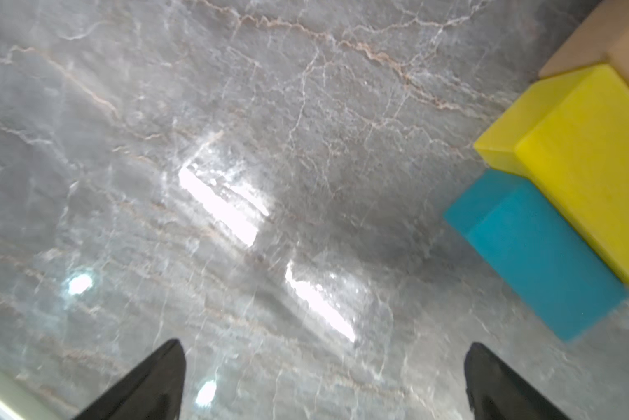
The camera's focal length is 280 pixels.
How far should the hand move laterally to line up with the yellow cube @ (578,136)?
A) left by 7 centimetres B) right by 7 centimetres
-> B
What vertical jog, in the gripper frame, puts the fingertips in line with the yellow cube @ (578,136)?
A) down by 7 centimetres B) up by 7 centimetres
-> B
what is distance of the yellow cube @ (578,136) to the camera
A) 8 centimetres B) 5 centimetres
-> A
